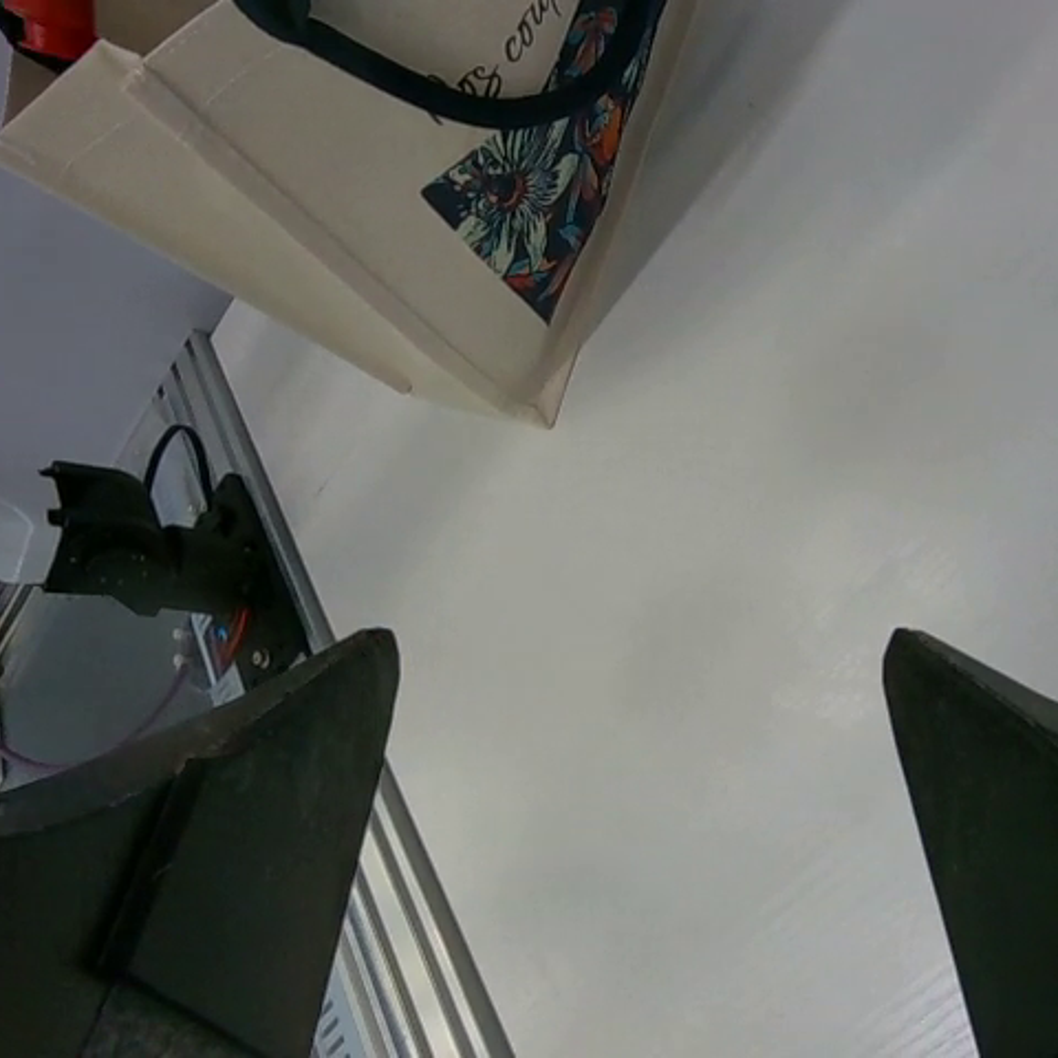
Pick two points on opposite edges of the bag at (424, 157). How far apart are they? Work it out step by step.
Actual size ≈ 26.5 cm
Edge pixels: (86, 53), (617, 216)
Size in the image = √((617 - 86)² + (216 - 53)²) = 555 px
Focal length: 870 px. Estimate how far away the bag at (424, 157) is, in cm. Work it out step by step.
Depth = focal length × actual size / size in the image = 870 × 26.5 / 555 = 41.5 cm
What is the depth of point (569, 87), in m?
0.392
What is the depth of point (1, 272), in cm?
71.3
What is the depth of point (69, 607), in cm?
88.4
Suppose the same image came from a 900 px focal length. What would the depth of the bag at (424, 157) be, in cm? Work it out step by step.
Depth = focal length × actual size / size in the image = 900 × 26.5 / 555 = 43.0 cm
